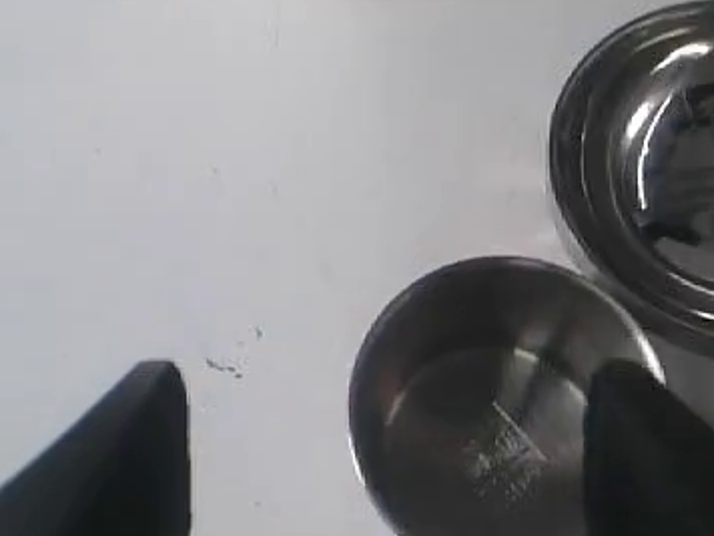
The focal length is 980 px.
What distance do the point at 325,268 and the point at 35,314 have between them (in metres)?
0.105

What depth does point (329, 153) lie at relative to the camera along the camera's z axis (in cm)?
37.7

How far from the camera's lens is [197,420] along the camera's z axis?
1.109ft

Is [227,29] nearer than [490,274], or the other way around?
[490,274]

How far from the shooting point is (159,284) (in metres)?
0.360

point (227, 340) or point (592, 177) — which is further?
point (227, 340)

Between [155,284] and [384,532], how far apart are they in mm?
119

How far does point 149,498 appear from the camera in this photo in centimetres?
10.2

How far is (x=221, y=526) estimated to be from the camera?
0.323 meters

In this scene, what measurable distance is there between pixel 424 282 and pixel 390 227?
0.289 feet

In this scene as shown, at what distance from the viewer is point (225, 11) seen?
41.0 centimetres

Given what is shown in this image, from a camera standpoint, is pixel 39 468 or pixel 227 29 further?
pixel 227 29

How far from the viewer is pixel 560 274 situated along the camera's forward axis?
274 mm

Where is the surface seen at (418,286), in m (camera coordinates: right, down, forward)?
(0.017, 0.005, 0.275)

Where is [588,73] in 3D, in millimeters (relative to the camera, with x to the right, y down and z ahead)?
(76, -63, 317)

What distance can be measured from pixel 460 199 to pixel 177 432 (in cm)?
26.1

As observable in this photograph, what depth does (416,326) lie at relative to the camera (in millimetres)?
293
